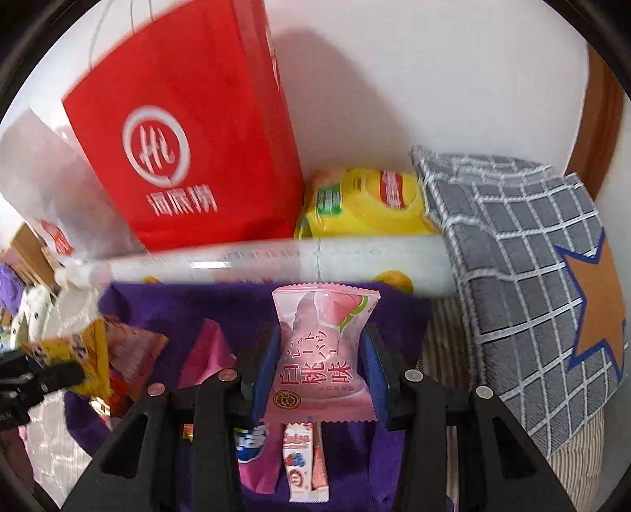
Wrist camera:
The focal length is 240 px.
Query: From where the camera is, is the spot at pixel (224,257) the more distant one compared to the spot at pixel (477,377)? Answer yes or no.
Result: yes
Query: Which one is farther, camera-wise: the spot at pixel (374,362) or the spot at pixel (239,342)?
Result: spot at pixel (239,342)
Query: Work out how far the spot at pixel (482,130) is from the spot at pixel (282,82). Measure in centimetres. Digits only.
Result: 25.8
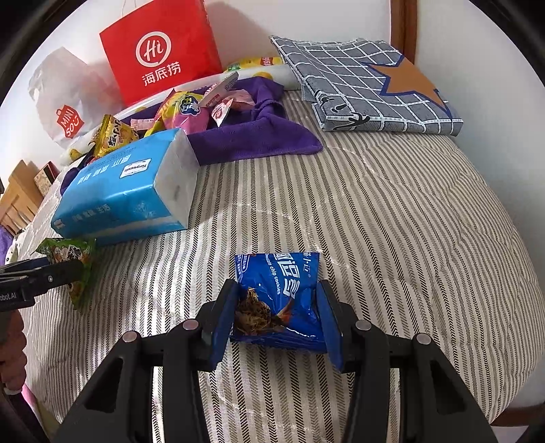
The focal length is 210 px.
Query: From where the camera is, is the spot at pixel (371,153) the more distant one compared to the spot at pixel (260,334)? Answer yes or no.
Result: yes
Query: Which one is farther, camera-wise: the spot at pixel (231,148) or the spot at pixel (335,231)?
Result: spot at pixel (231,148)
Query: Work out how far the spot at pixel (335,231) is from the spot at pixel (151,220). Measure in centimetres. Digits only.
Result: 14.0
